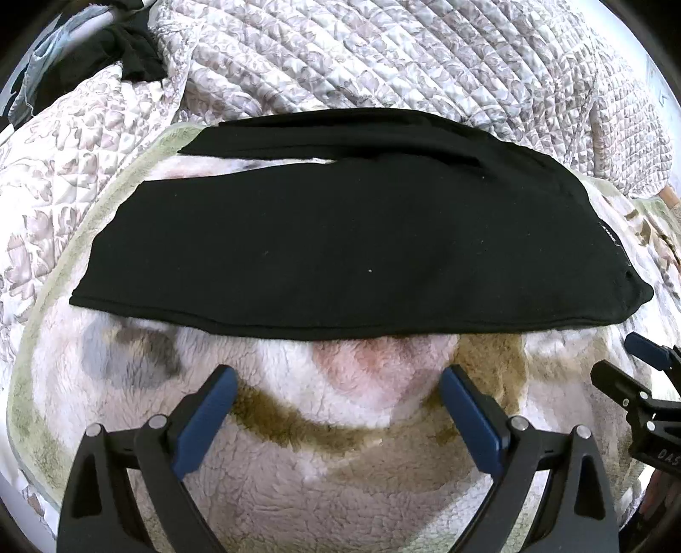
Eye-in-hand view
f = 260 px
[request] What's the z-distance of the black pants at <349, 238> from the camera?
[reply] 6.2 inches
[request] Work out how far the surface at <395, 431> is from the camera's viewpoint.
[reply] 4.0 inches
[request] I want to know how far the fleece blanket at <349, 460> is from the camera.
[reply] 3.6 inches
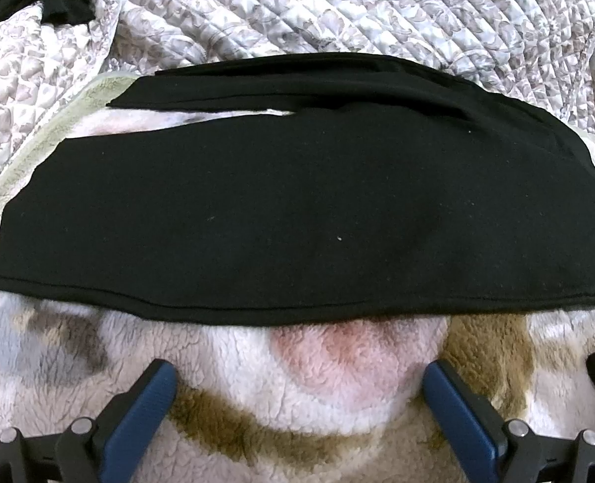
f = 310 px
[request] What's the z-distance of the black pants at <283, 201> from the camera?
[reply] 5.8 inches
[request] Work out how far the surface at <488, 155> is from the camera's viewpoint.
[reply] 7.9 inches
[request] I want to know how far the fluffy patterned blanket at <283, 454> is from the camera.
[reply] 3.2 inches
